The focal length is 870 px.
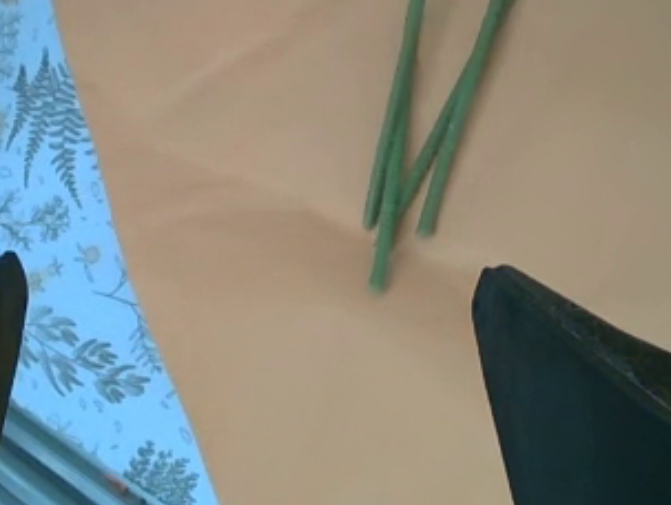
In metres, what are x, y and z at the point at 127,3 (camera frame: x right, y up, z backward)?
(-0.108, 0.129, -0.435)

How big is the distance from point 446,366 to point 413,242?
5.0cm

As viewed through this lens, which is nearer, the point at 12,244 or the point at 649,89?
the point at 649,89

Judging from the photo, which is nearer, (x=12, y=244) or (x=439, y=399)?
(x=439, y=399)

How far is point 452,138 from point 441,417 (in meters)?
0.108

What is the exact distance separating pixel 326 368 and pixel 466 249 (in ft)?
0.252

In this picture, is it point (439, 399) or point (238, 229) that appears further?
point (238, 229)

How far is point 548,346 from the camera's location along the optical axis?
117 mm

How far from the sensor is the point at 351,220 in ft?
1.205

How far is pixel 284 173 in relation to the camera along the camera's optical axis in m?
0.384

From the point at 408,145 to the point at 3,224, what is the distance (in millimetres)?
239

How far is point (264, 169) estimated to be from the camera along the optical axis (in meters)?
0.389

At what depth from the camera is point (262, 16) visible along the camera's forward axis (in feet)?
1.297

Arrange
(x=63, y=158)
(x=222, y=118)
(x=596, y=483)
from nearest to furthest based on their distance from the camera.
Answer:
(x=596, y=483) → (x=222, y=118) → (x=63, y=158)

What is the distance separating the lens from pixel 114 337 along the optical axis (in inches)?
16.61

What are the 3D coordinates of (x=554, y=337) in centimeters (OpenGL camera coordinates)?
(2.7, -1.0, -11.4)

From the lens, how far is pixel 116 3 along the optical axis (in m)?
0.439

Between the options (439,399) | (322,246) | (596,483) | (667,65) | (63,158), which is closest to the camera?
(596,483)

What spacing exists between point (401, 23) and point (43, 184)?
0.214m

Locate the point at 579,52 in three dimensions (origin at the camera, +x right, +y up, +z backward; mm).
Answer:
(91, 75, -329)

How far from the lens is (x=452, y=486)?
34.0 cm

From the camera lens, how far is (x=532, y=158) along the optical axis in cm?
33.4

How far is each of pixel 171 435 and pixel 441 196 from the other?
166 mm
